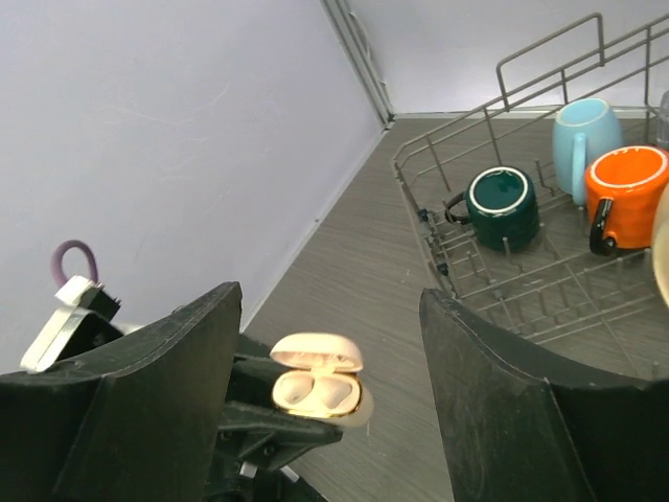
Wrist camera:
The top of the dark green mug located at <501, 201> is 13 centimeters above the floor.
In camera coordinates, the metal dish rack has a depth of 45 centimeters.
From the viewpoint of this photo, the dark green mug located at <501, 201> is 50 centimeters away.
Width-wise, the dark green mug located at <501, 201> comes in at 12 centimeters.
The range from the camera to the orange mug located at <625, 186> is 42 centimeters.
